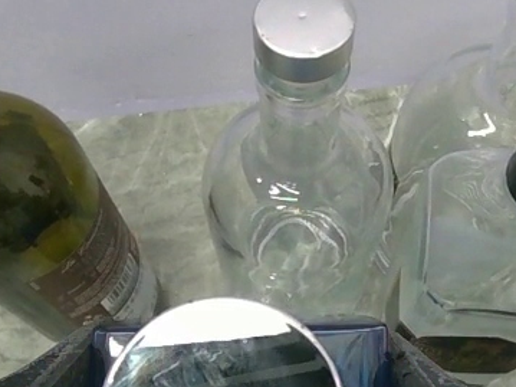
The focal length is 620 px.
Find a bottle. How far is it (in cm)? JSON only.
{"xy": [296, 179], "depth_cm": 26.5}
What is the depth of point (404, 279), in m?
0.247
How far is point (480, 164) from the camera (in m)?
0.211
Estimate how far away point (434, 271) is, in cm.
21.9
